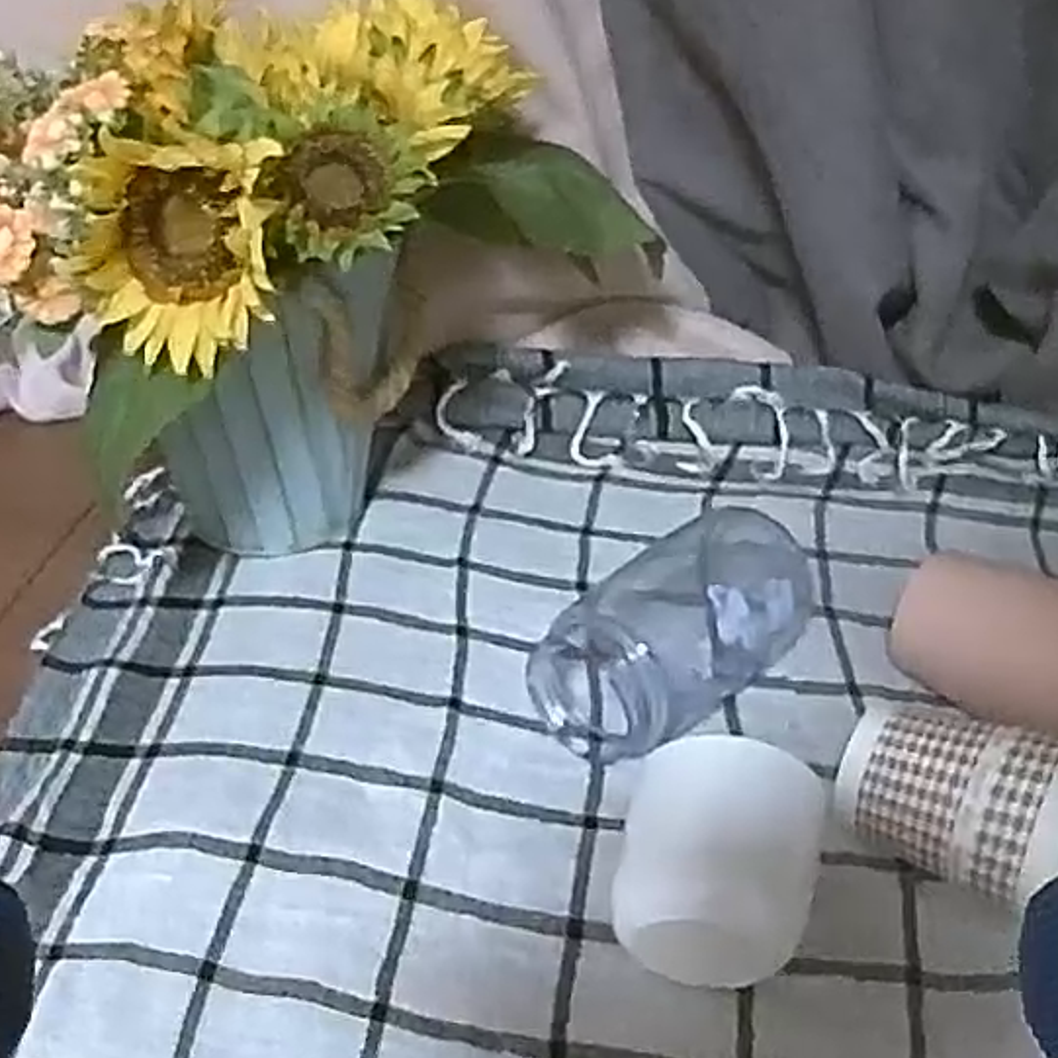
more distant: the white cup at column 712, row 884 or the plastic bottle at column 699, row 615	the plastic bottle
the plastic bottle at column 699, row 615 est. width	72 mm
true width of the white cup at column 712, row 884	63 mm
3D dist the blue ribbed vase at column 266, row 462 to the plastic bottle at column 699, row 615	214 mm
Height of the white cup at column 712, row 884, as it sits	65 mm
